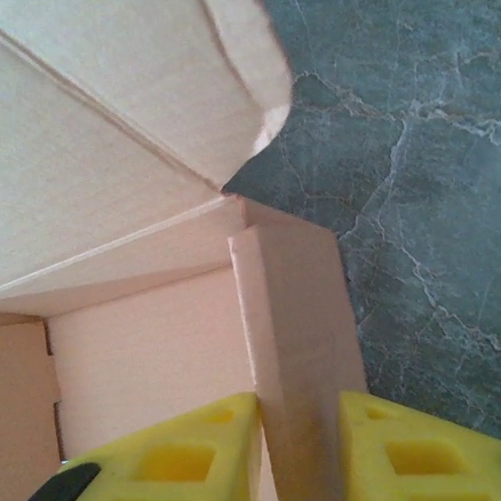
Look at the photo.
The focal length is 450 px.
the salmon-orange thin-card paper box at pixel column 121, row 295 offset left or right of the gripper - left 6.7 cm
depth of the salmon-orange thin-card paper box - 16.9 cm
